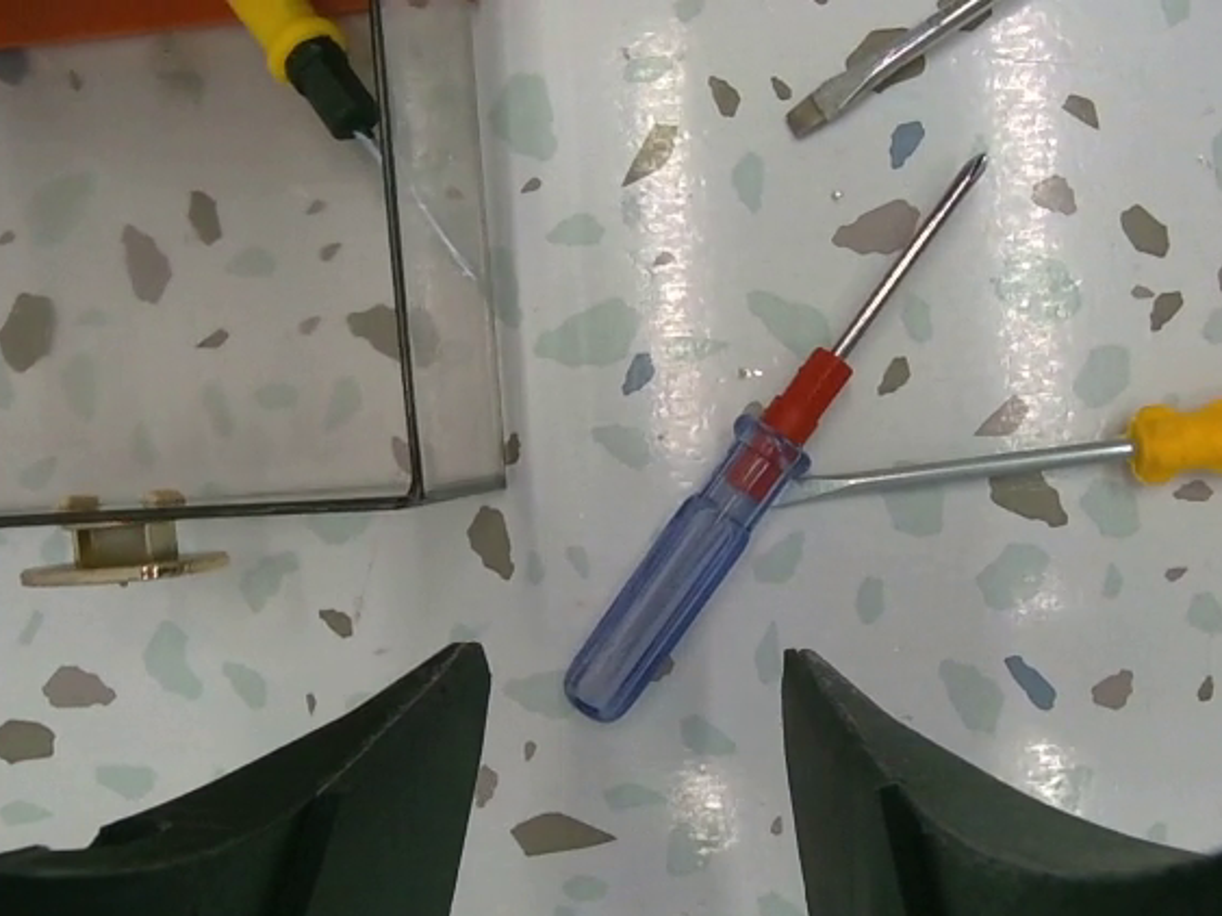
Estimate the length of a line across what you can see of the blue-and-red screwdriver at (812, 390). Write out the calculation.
Actual span ≈ 16.7 cm
Endpoints: (577, 708), (984, 158)
Span in pixels = √((984 - 577)² + (708 - 158)²) = 684 px
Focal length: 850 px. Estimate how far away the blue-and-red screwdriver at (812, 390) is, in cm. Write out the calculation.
Distance = focal length × actual span / span in pixels = 850 × 16.7 / 684 = 20.8 cm
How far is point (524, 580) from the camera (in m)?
0.218
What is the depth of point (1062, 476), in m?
0.205
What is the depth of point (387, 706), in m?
0.110
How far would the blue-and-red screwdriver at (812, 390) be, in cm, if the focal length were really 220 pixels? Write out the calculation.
Distance = focal length × actual span / span in pixels = 220 × 16.7 / 684 = 5.4 cm
